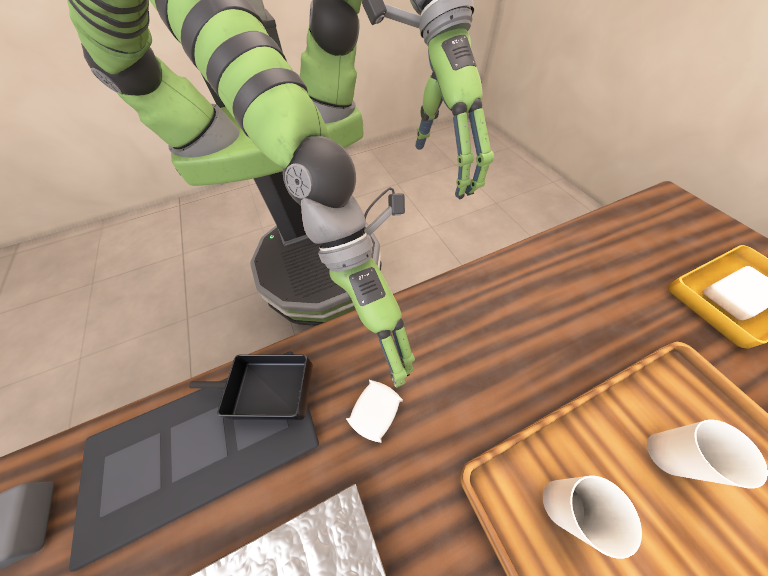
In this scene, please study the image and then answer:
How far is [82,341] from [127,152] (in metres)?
1.149

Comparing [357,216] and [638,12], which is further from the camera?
[638,12]

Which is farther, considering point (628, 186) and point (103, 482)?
point (628, 186)

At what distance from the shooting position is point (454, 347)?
53.3 centimetres

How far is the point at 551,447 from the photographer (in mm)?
430

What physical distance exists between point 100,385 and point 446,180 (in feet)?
7.542

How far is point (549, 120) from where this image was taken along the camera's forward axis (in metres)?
1.908

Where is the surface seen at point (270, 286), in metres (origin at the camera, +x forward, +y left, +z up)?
(1.221, 0.512, 0.007)

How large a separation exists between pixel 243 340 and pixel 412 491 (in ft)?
3.981

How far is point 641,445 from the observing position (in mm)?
427

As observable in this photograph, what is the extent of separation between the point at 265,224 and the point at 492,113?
210.6 cm

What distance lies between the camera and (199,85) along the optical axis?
62.30 inches

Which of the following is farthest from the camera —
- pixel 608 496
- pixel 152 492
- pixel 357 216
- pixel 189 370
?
pixel 189 370

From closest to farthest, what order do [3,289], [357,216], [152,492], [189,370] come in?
[357,216] < [152,492] < [189,370] < [3,289]

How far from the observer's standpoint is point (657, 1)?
49.02 inches

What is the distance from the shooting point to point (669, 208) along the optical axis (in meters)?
0.720

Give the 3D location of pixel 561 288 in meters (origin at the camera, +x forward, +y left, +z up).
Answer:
(0.598, -0.392, -0.001)

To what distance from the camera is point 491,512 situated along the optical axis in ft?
1.278

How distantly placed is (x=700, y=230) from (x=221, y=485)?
115.9 centimetres

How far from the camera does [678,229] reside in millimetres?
679

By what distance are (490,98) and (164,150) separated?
2491mm

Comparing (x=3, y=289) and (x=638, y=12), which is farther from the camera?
(x=3, y=289)

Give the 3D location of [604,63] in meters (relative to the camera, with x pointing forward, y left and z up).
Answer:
(1.507, -1.227, 1.249)
